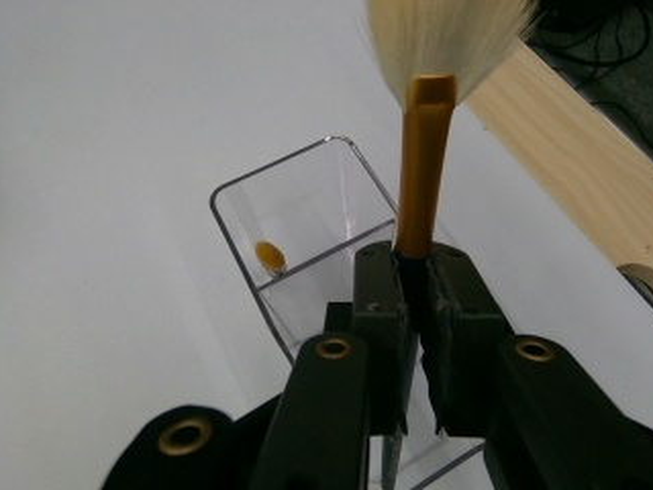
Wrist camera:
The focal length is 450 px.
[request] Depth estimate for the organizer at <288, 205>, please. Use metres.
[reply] 0.19 m
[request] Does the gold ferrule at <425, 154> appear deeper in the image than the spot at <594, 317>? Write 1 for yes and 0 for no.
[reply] 0
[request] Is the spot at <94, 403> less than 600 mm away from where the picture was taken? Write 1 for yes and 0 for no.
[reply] 1
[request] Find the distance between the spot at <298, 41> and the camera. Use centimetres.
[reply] 35 cm
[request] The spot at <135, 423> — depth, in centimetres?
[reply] 24 cm
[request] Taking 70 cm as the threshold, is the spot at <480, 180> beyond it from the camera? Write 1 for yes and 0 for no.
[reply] 0
